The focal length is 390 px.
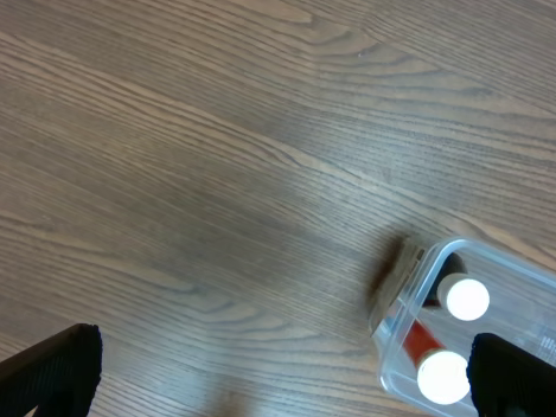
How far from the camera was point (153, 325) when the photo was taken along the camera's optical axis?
384 mm

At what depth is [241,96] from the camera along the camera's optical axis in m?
0.366

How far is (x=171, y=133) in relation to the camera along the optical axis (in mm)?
369

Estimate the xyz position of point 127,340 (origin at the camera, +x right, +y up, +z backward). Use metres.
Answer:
(-0.151, -0.132, -0.385)

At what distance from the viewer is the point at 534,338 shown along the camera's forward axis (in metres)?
0.379

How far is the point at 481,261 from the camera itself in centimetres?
37.5

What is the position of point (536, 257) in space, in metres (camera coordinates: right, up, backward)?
(0.256, -0.049, -0.374)

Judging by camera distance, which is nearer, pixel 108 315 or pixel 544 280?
pixel 544 280

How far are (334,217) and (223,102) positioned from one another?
0.501 feet

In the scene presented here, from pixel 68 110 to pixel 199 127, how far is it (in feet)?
0.416

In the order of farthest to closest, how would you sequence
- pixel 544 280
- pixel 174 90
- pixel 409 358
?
pixel 174 90 → pixel 544 280 → pixel 409 358

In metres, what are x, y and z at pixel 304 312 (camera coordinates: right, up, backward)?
(0.026, -0.103, -0.381)

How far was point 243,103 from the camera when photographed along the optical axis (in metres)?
0.366

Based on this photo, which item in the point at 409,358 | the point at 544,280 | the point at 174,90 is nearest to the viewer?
the point at 409,358

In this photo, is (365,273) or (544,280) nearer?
(544,280)

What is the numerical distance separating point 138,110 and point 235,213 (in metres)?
0.135

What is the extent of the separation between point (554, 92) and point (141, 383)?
0.496 meters

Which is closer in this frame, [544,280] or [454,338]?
[544,280]

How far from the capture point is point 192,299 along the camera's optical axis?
1.250 ft

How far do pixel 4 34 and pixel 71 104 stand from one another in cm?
9.0

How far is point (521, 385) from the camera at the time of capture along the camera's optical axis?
7.4 centimetres

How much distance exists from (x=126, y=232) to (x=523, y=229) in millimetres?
389

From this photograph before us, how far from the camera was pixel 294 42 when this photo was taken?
0.361 meters
